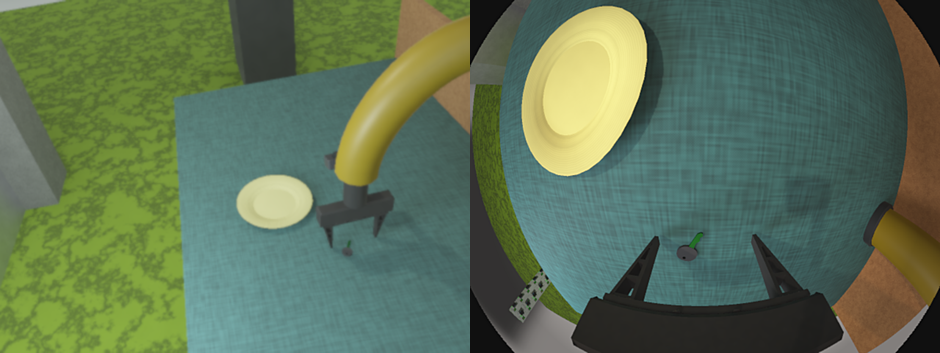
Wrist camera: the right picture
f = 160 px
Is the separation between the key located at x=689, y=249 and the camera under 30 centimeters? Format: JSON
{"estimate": true}
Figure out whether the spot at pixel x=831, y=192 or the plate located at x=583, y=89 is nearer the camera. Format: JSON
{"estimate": "plate located at x=583, y=89"}
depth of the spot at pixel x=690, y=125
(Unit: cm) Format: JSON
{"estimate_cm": 12.4}
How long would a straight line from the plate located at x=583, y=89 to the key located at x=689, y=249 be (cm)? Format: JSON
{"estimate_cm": 19.0}
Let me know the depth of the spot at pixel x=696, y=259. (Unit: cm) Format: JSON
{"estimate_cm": 16.3}
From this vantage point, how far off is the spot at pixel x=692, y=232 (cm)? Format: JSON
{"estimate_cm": 15.2}
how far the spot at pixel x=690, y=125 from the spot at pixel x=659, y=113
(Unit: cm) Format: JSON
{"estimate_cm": 2.8}
